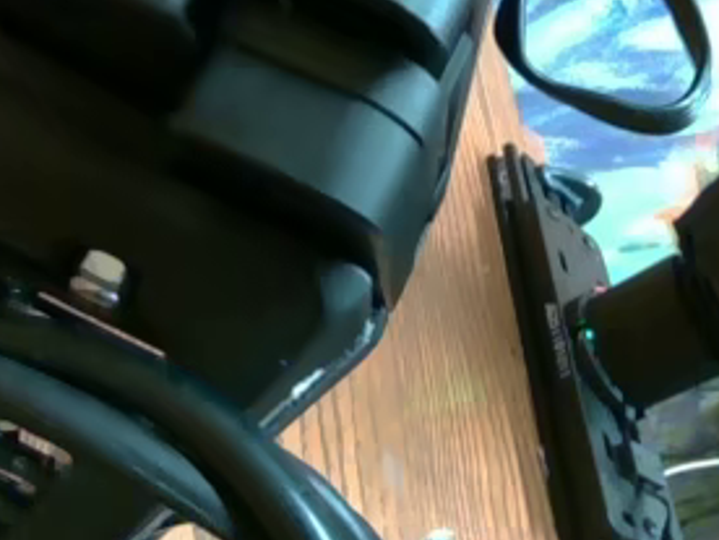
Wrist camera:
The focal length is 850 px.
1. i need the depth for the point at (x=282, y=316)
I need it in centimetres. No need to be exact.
9 centimetres.
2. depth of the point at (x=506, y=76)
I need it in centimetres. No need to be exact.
63 centimetres.
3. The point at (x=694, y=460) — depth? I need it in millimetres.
1342 millimetres.
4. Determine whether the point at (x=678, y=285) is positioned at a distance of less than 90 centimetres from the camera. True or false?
True.
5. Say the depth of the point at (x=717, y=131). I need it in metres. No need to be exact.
1.09 metres.
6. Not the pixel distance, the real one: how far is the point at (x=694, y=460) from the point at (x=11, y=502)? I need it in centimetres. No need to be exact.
141 centimetres.
